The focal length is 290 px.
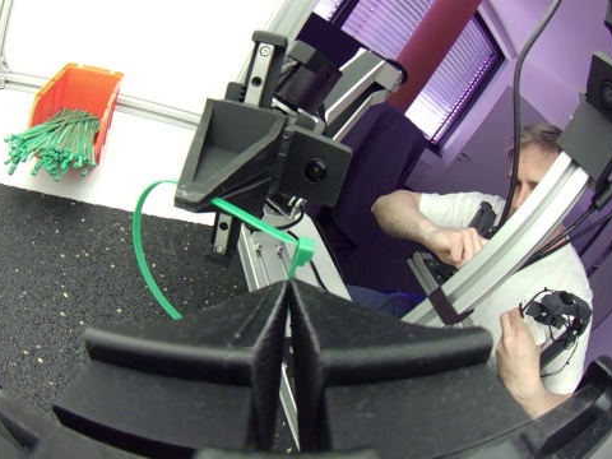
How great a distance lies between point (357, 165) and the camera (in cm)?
104.1

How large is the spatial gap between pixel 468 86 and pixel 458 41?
73.3cm

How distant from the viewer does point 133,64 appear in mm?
530

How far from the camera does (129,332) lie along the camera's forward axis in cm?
3.9

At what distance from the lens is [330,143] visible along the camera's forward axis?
195mm

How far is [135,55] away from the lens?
518mm

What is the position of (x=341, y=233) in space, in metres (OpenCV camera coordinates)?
(0.147, 0.019, 1.208)

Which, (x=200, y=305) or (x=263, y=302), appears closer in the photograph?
(x=263, y=302)

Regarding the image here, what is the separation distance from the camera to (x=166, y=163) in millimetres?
533

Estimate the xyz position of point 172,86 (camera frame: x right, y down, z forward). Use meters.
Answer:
(-0.341, -0.366, 0.619)

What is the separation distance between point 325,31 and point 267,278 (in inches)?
66.68

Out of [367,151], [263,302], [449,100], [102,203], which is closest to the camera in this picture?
[263,302]

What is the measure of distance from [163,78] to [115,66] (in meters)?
0.14

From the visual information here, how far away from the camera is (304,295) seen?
8.2 centimetres

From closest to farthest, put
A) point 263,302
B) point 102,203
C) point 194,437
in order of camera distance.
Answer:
point 194,437 < point 263,302 < point 102,203

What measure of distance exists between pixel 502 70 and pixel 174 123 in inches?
171.38

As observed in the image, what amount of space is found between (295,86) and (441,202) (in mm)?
603

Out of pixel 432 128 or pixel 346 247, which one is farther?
pixel 432 128

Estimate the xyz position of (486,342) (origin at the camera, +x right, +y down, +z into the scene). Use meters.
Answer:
(0.031, 0.020, 0.040)

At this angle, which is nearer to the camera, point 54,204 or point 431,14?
point 54,204

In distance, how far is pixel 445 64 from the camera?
2834 millimetres

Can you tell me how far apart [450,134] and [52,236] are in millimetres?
4241

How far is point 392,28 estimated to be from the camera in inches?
89.04
